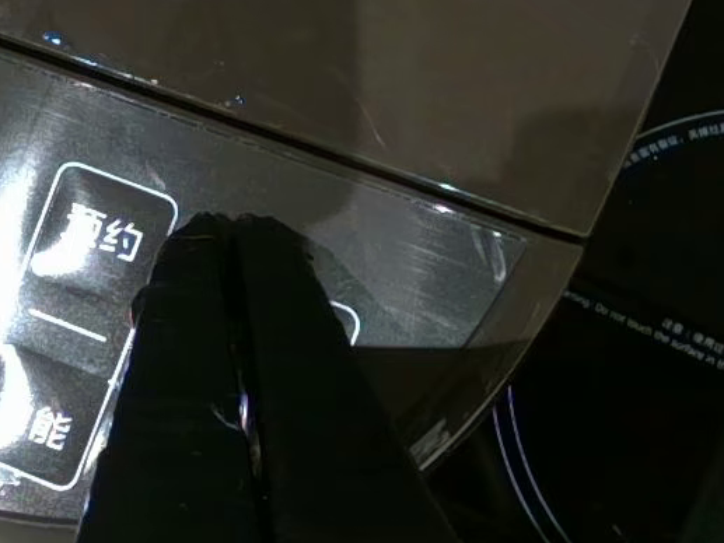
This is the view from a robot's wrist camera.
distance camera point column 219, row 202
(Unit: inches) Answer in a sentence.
From the viewpoint of this photo, point column 219, row 202 is 5.6 inches away.
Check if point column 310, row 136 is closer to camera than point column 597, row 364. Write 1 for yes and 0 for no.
1
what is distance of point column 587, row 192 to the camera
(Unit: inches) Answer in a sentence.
Point column 587, row 192 has a depth from the camera of 6.0 inches.
